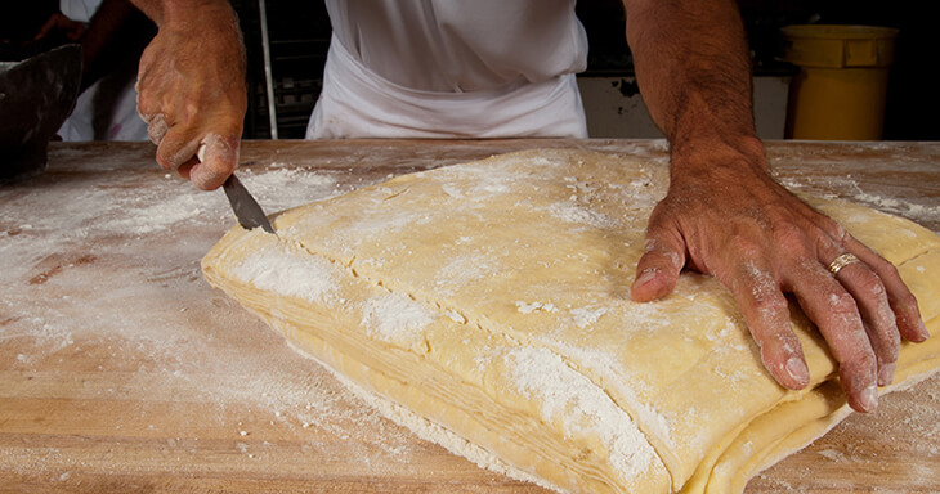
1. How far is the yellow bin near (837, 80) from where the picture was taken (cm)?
390.7 cm.
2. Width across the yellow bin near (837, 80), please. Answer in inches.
16.5 in.
